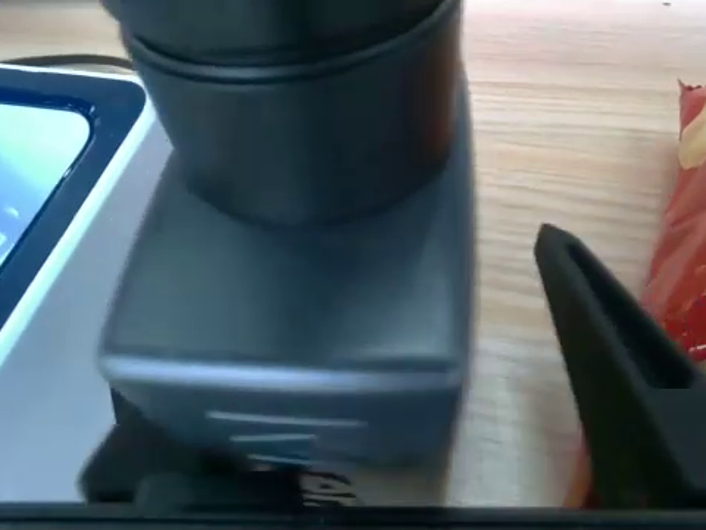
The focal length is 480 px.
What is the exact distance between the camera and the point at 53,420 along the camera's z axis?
0.099 metres

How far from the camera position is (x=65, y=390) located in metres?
0.101

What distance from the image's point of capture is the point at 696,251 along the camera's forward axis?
13.0 centimetres

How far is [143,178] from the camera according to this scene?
0.376ft

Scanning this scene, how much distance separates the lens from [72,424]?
0.343 feet

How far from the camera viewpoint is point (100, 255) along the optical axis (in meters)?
0.105

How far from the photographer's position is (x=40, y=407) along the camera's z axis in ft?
0.315
